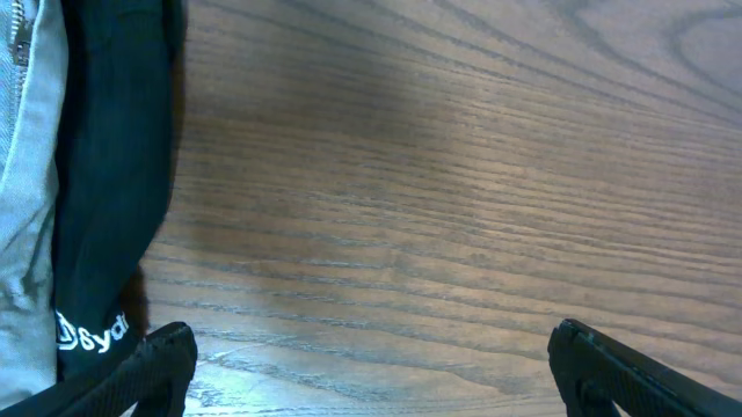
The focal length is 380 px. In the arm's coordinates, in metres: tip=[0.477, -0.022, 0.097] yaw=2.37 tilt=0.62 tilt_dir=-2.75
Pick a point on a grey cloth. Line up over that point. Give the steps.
Grey cloth: pixel (29, 116)
Going straight down, the gripper lands at: (317, 295)
Error right in the image ≈ -0.114 m
Error up in the image ≈ 0.071 m
Image right, in the arm's axes = (cos(yaw), sin(yaw)) = (cos(2.37), sin(2.37)) = (-0.717, 0.697)
Image up, in the arm's axes = (-sin(yaw), cos(yaw)) = (-0.697, -0.717)
Move = error right × image right + error up × image up = -0.114 × (-0.717, 0.697) + 0.071 × (-0.697, -0.717) = (0.032, -0.130) m
Goal = tip + move = (0.477, -0.022) + (0.032, -0.130) = (0.509, -0.152) m
Length of the move = √(0.032² + (-0.130)²) = 0.134 m
Lined up to begin with (within 0.02 m)? 0.134 ≥ 0.02, so no
